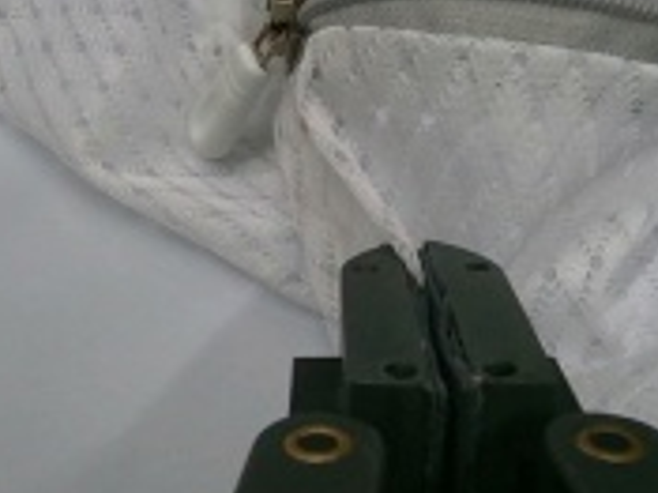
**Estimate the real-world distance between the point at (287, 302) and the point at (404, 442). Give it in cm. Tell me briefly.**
Between the point at (287, 302) and the point at (404, 442), the distance is 3 cm.

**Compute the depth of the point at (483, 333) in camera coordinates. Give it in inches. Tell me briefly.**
Seen from the camera, the point at (483, 333) lies at a depth of 3 in.

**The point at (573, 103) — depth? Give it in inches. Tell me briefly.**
The depth of the point at (573, 103) is 5 in.

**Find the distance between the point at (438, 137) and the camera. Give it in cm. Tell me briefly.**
Along the camera's viewing axis, the point at (438, 137) is 13 cm out.

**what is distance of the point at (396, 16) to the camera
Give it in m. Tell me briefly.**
From the lens, the point at (396, 16) is about 0.14 m away.

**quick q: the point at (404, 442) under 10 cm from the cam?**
Yes

